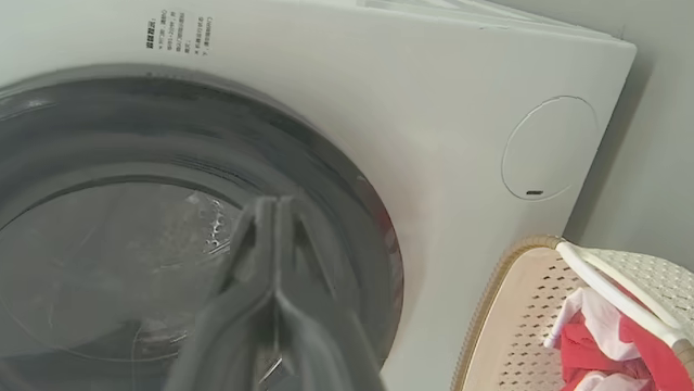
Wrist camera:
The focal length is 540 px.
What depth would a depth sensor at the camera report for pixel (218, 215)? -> 48 cm.
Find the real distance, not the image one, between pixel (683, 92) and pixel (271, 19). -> 37 cm.
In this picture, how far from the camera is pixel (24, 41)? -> 37 cm.
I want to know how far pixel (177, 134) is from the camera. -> 41 cm.
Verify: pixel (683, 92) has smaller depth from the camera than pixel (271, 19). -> No.
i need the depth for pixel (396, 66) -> 45 cm.
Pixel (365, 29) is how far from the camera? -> 43 cm.
